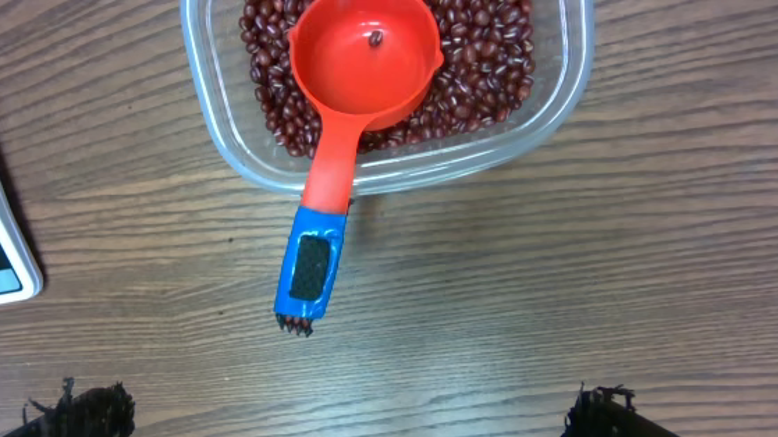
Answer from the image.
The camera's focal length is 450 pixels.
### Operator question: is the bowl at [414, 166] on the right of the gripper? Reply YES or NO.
YES.

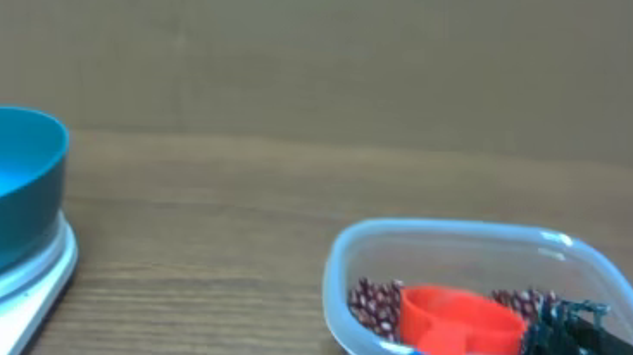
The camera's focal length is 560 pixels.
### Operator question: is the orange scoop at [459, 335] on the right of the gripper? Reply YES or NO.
YES.

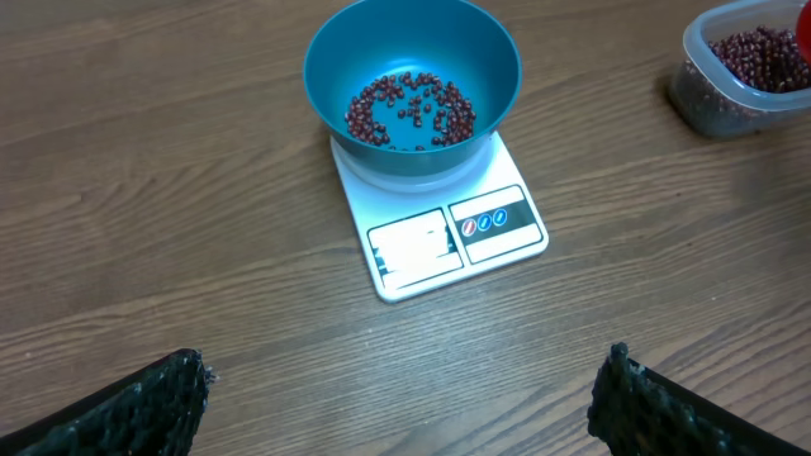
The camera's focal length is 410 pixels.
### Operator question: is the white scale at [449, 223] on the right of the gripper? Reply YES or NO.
YES.

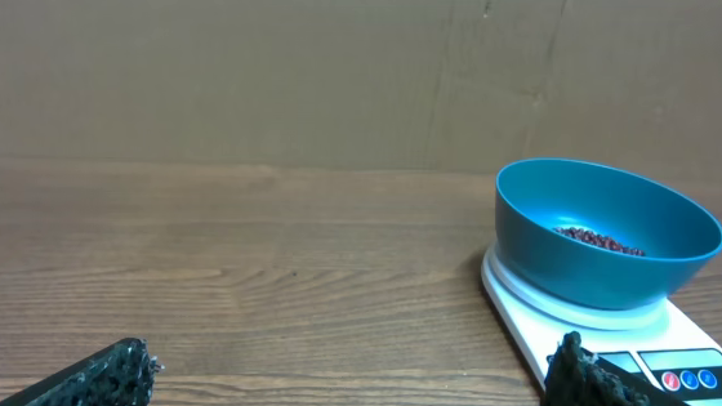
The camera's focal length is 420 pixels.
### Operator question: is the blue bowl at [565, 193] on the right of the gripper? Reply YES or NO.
YES.

